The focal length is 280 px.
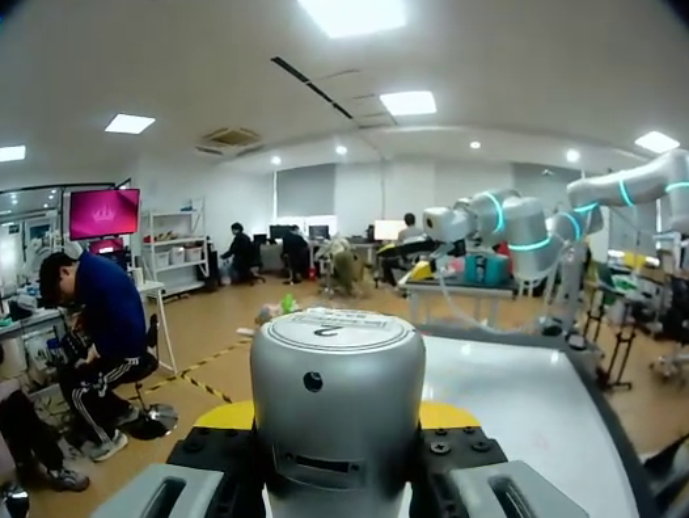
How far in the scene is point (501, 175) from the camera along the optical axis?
4.34m

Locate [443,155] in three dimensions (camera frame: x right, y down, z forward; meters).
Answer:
(1.820, -1.950, 4.680)

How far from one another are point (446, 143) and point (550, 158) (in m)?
2.01

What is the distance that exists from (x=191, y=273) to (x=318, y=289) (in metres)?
2.34

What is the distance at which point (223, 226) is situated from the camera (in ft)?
16.71

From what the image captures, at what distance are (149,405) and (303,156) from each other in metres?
4.78

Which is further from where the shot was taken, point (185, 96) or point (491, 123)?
point (491, 123)

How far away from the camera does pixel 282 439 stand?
0.201 ft

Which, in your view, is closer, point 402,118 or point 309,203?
point 402,118

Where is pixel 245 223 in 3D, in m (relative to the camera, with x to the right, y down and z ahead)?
(-2.059, -0.765, 5.528)

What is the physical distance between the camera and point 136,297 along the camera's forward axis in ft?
3.44

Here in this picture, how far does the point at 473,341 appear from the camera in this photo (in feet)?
2.25

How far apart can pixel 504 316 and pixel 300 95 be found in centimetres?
369.7

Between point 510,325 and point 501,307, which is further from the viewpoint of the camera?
point 501,307

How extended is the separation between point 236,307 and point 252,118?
2635mm

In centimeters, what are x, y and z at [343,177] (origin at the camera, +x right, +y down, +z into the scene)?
(-1.1, -160.2, 530.5)

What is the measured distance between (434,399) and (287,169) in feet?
19.09

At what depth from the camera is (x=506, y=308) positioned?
3437 millimetres

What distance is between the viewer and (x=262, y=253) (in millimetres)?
5494

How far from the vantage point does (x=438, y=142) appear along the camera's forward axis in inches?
161.62

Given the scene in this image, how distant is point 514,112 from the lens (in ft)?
8.76

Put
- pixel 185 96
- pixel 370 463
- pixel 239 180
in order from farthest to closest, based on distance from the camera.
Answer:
pixel 239 180 > pixel 185 96 > pixel 370 463

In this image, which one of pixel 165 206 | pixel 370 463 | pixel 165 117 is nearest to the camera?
pixel 370 463
